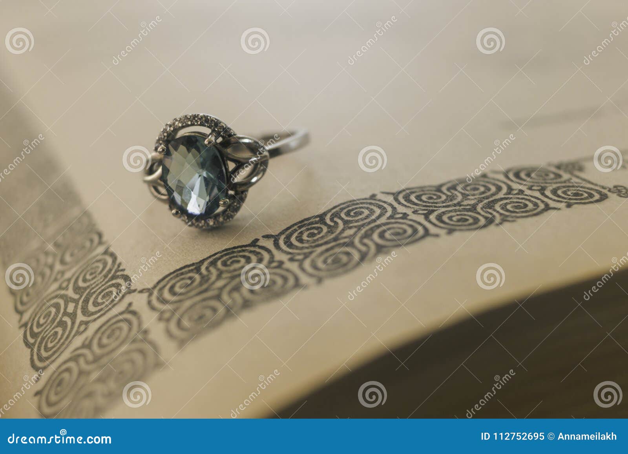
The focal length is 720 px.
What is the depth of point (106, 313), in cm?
6.9
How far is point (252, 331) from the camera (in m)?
0.07
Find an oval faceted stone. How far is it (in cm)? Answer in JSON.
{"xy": [194, 175], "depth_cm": 7.6}
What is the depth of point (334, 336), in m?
0.06
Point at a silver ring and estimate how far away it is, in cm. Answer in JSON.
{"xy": [210, 166], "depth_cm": 7.6}
